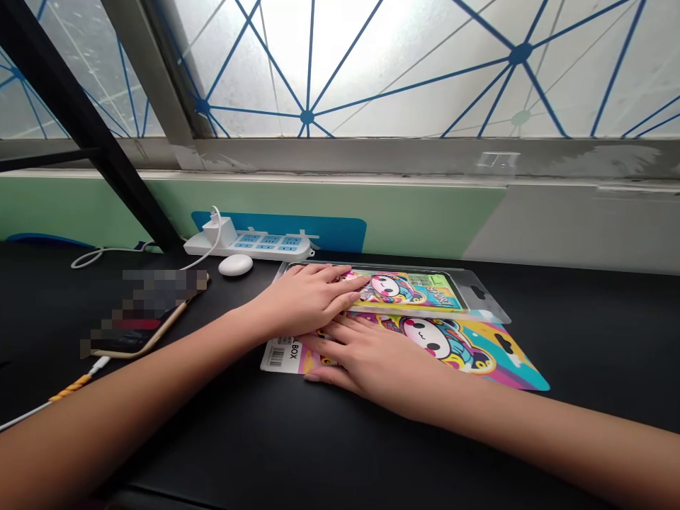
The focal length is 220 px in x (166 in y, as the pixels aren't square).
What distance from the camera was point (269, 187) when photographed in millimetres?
378

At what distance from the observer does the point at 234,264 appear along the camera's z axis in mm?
355

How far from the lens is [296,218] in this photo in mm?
418

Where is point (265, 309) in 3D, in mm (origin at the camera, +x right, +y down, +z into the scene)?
(-76, 74, 220)

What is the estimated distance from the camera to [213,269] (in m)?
0.36

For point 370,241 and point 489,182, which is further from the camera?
point 370,241

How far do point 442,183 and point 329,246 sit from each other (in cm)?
23.4

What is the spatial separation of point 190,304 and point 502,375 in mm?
392

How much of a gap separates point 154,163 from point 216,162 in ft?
0.59

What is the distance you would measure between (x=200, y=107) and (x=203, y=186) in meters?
0.16

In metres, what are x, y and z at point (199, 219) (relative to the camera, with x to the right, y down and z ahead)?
(-0.284, -0.096, 0.419)

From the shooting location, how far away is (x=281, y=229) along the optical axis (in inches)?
17.16

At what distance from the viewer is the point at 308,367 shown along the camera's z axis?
0.24m

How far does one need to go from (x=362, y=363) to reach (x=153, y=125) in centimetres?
63.1

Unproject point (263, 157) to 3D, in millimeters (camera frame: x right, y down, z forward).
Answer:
(-140, -237, 390)

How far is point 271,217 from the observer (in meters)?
0.42

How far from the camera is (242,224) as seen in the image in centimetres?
42.7

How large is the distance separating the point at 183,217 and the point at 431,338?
1.649ft

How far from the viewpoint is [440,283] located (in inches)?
13.00
